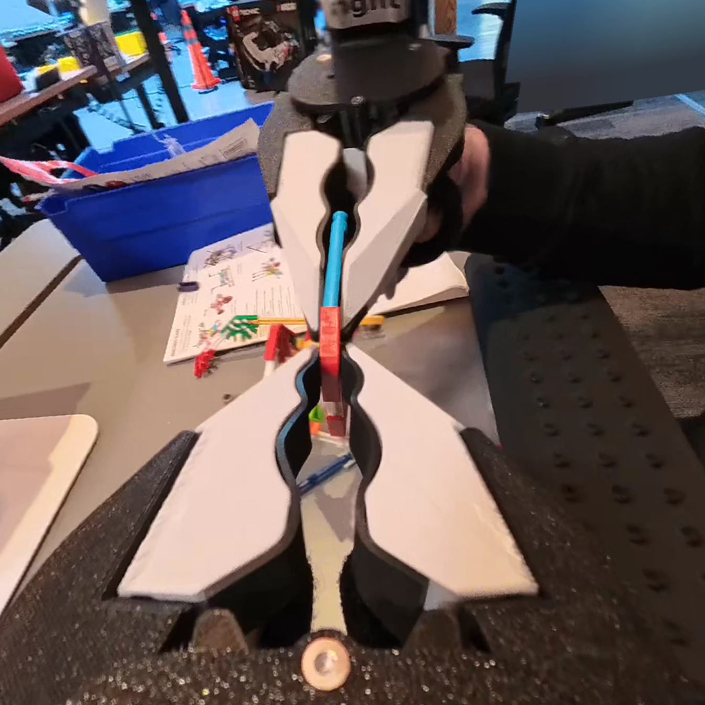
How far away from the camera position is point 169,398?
354 mm

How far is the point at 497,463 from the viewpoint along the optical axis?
85 millimetres

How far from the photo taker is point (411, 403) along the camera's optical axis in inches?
4.06

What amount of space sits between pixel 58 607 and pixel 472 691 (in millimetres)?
57

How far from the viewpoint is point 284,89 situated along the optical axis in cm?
171.0

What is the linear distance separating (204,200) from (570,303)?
15.04 inches

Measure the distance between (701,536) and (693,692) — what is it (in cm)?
7.0

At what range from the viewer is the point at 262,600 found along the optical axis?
6.5 centimetres

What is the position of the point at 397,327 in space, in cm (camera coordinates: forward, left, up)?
(38.0, -3.9, 1.9)

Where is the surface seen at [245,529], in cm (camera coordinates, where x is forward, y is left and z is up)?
(6.9, 1.8, -3.1)

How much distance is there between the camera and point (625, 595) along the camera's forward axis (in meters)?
0.061

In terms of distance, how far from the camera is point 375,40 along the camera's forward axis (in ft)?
0.721

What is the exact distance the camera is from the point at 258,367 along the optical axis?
368mm

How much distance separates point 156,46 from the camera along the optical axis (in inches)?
52.11

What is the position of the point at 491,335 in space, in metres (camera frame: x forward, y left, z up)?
(0.334, -0.107, 0.010)
